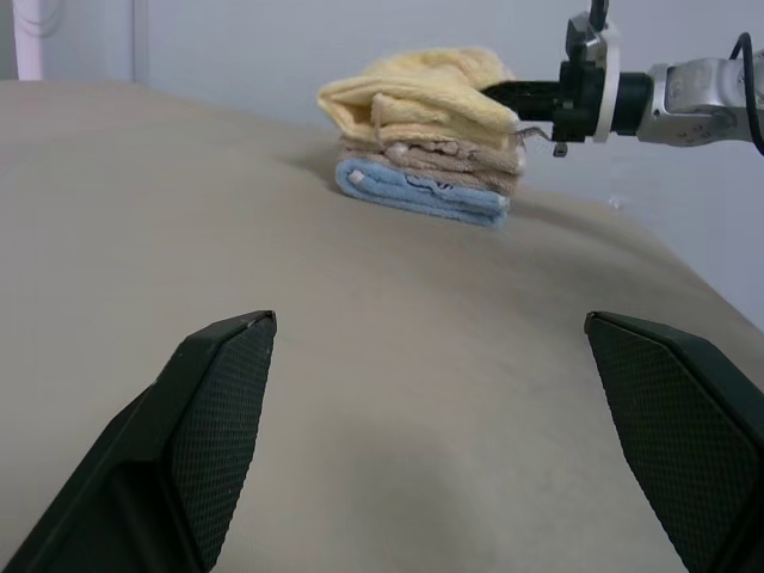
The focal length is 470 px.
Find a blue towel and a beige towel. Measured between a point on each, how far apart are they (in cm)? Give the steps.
Blue towel: at (417, 196), depth ≈ 39.1 cm
Beige towel: at (443, 155), depth ≈ 38.3 cm
Gap across the image ≈ 3.8 cm
Depth gap = 39.1 − 38.3 = 0.8 cm
Total distance = √(gap across the image² + depth gap²) = √(3.8² + 0.8²) = 3.9 cm
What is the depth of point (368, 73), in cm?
40.1
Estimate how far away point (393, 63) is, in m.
0.415
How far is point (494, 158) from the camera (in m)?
0.373
